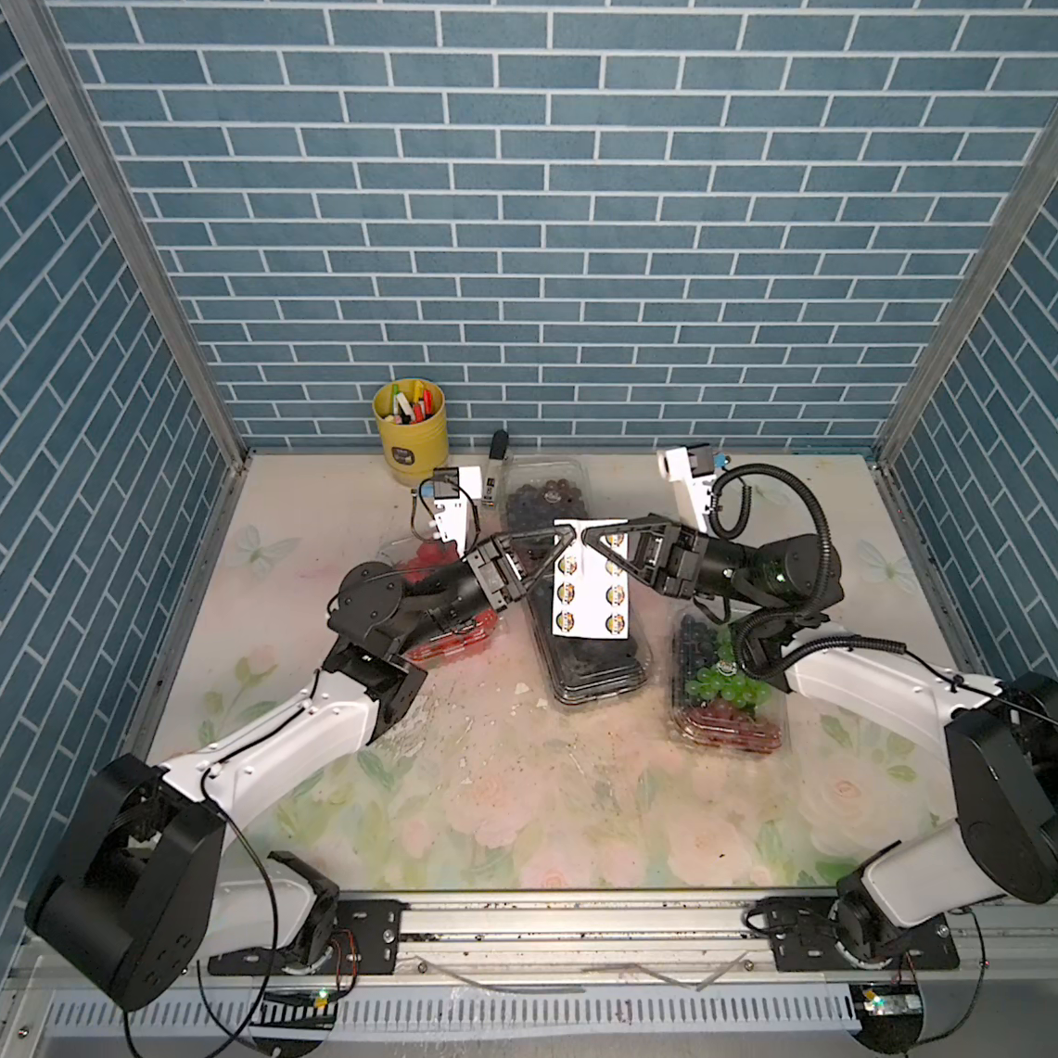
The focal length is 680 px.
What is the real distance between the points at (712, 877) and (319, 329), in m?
0.943
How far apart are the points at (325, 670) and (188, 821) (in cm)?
19.4
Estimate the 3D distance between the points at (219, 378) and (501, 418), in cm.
47.8
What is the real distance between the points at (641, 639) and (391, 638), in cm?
46.3
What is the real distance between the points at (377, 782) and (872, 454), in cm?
102.8
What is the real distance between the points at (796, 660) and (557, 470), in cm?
57.0
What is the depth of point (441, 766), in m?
0.879
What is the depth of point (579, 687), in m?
0.850
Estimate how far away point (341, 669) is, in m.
0.615
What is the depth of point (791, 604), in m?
0.618
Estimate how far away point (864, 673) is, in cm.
56.3
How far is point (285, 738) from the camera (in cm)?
51.7
